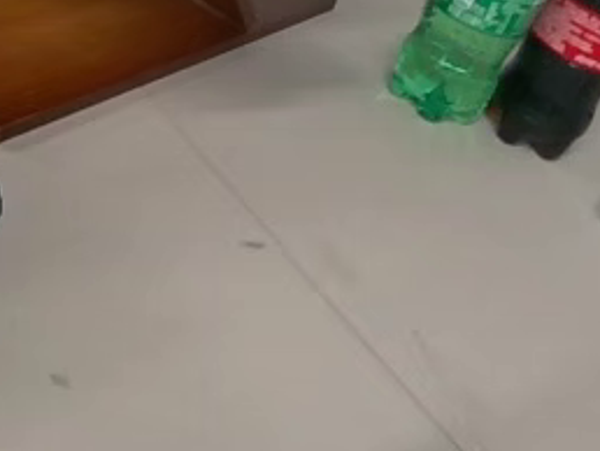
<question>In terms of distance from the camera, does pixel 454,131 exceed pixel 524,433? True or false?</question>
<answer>true</answer>
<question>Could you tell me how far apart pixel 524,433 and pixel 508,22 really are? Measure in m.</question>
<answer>around 0.232 meters</answer>
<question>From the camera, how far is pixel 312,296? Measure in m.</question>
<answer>around 0.380 meters</answer>
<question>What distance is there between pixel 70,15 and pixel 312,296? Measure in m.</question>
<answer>around 0.199 meters</answer>
